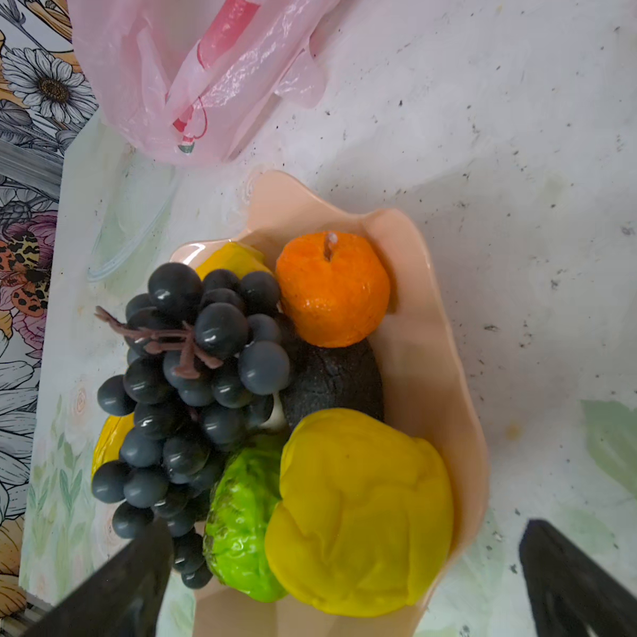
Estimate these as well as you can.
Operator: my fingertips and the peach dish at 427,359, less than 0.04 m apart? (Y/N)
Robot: N
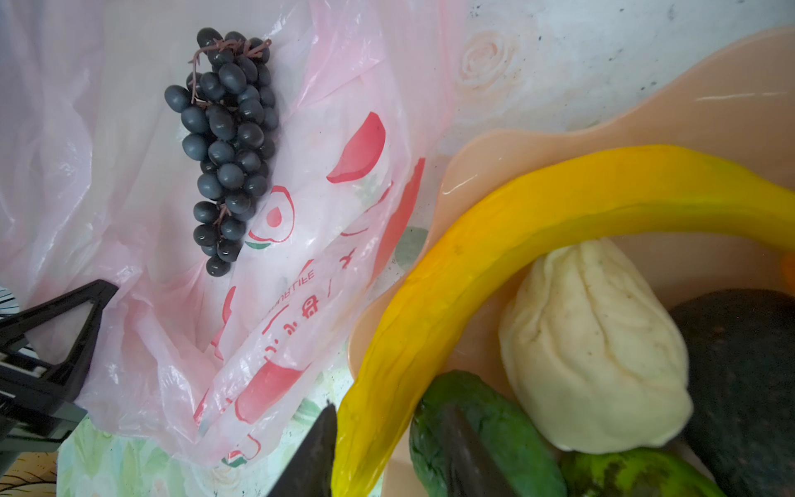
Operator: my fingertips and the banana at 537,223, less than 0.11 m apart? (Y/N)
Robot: Y
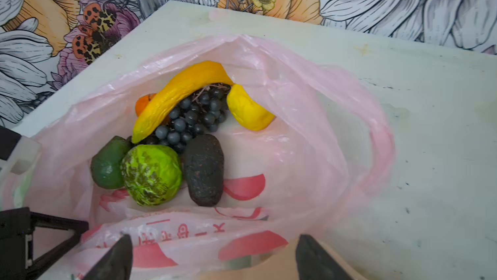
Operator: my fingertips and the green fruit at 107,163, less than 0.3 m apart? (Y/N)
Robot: Y
